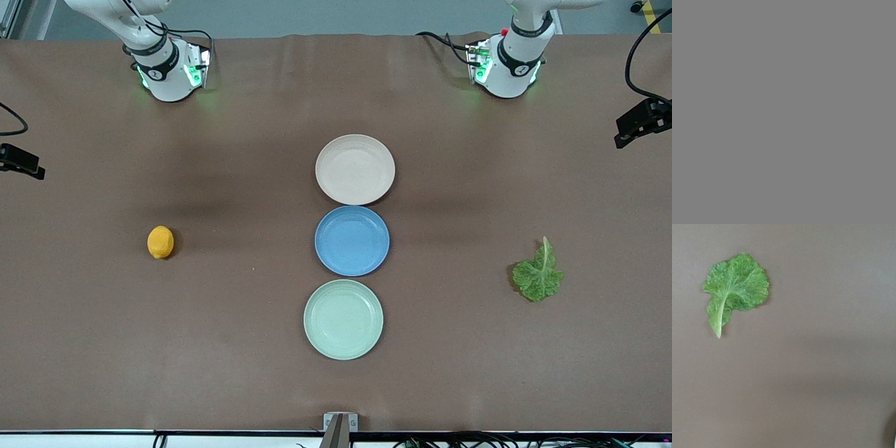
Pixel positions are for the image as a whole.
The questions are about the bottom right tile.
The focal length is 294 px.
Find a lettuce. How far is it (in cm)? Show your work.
Pixel: (735, 290)
Opposite edges: (706, 310), (760, 266)
Size in the image = √((760 − 706)² + (310 − 266)²) = 70 px
Real size ≈ 14.2 cm
Distance from the camera = focal length × real size / size in the image = 294 × 14.2 / 70 = 59.6 cm
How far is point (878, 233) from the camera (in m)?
0.575
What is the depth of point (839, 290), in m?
0.601
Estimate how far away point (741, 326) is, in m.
0.624
